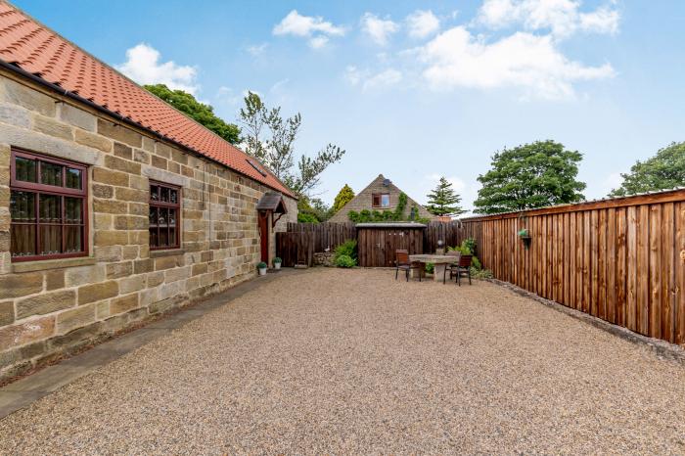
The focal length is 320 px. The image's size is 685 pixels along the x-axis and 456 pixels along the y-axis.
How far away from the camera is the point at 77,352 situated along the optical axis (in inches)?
168

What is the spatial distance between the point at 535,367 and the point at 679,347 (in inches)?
72.6

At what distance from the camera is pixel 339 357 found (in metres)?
4.06

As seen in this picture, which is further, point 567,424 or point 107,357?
point 107,357

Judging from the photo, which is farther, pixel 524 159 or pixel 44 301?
pixel 524 159

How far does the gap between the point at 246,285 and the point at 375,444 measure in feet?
26.8

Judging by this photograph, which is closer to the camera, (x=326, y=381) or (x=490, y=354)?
(x=326, y=381)

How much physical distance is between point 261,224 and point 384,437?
11145 mm

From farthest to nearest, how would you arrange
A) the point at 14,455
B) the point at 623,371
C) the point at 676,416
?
the point at 623,371 > the point at 676,416 > the point at 14,455

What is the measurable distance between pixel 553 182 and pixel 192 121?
2884cm

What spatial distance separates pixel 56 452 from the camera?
7.52 feet

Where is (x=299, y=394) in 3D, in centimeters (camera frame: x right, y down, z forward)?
(-42, 164, 310)

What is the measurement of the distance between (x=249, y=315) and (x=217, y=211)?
3.67 meters

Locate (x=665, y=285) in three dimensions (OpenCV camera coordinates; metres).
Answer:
(4.21, 0.75, 4.11)

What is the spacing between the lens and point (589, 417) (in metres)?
2.74

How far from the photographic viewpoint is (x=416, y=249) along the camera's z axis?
47.9ft

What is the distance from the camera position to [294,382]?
11.1 ft

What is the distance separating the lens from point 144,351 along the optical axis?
429 centimetres

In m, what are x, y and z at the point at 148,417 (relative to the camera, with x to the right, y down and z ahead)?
(-1.68, 1.64, 2.74)

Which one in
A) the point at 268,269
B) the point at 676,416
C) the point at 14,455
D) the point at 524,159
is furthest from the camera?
the point at 524,159

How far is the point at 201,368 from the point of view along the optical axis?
3.76 meters

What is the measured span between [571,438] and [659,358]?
267 centimetres

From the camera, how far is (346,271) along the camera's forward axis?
13.4 m
